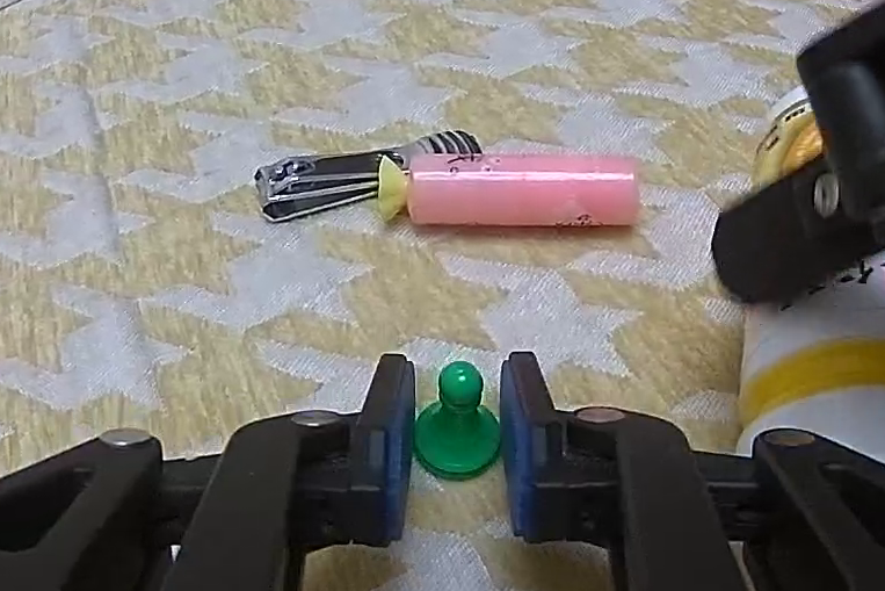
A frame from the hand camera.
the depth move for the pink cylinder to reach the bottle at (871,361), relative to the camera, is closer
For the pink cylinder to get to the bottle, it must be dragged across the image to the right.
For the pink cylinder at (452,188) to end up where the small green pawn at (459,435) is, the camera-frame move is 0.1 cm to the right, 4.4 cm down and 4.7 cm back.
The way the pink cylinder must go, vertically in the frame, to land at the bottle is down.
